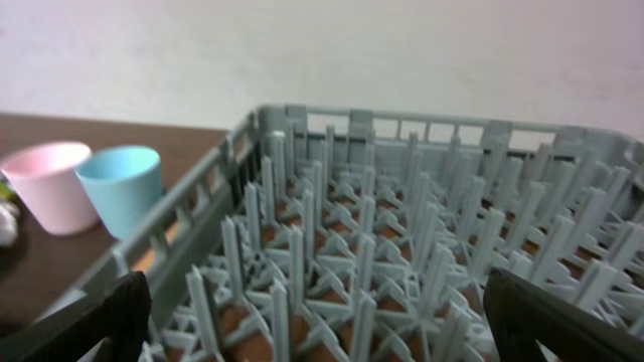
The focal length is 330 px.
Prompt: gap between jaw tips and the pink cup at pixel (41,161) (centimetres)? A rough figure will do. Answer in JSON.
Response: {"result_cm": 40}

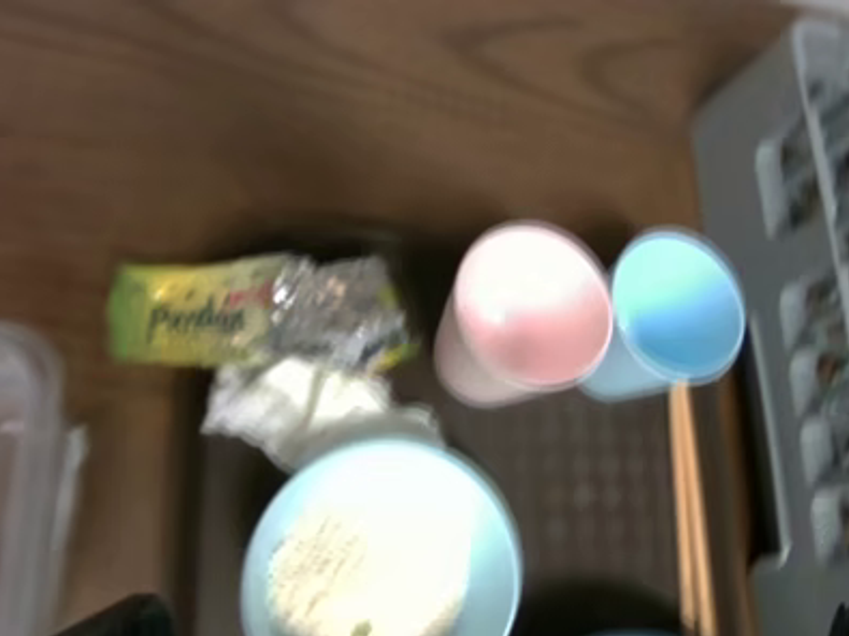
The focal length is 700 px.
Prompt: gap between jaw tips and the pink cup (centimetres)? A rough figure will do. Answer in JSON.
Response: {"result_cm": 26}

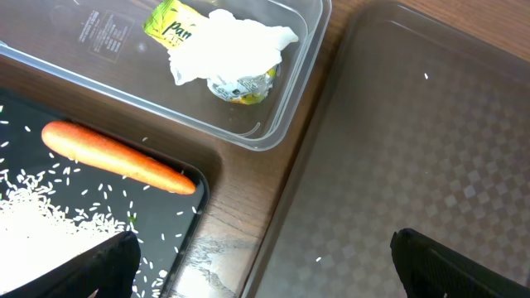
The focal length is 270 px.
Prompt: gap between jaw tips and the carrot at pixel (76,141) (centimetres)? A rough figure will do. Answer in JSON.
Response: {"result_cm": 21}

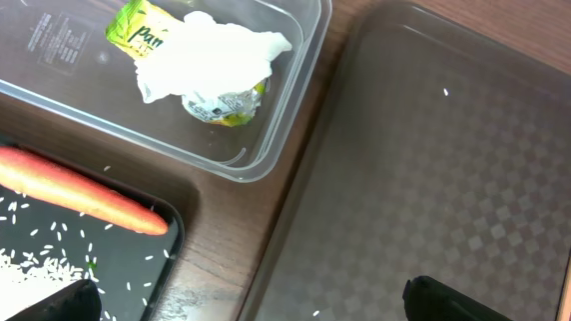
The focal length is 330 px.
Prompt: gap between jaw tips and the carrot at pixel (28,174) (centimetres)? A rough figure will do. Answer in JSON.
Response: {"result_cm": 21}

